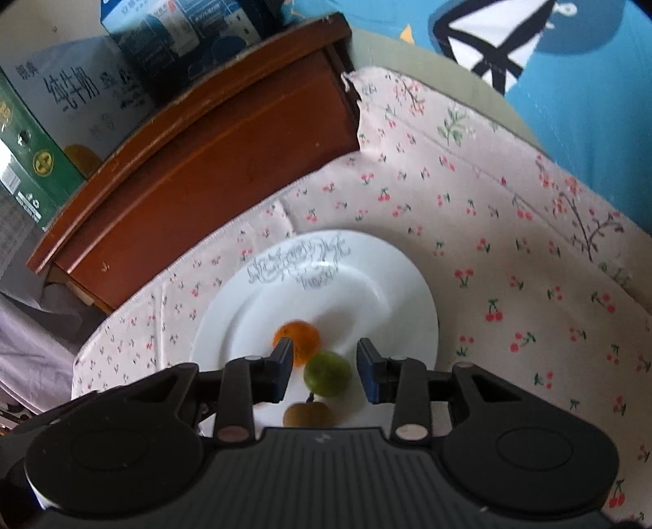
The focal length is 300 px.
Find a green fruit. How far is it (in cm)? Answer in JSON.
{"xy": [327, 375], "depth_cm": 17.4}
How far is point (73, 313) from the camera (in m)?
0.469
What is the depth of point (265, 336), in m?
0.243
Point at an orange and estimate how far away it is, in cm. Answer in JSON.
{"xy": [306, 342], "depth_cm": 19.8}
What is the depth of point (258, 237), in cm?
33.0
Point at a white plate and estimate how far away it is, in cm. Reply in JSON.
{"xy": [349, 283], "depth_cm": 23.7}
